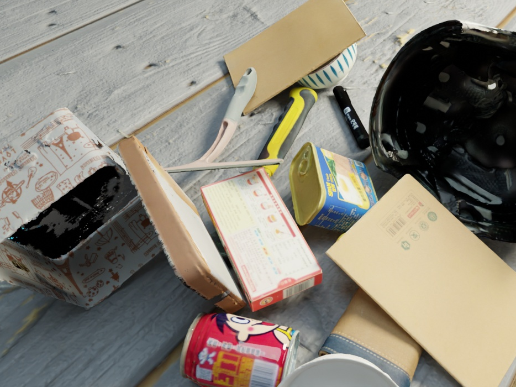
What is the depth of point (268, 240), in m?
0.527
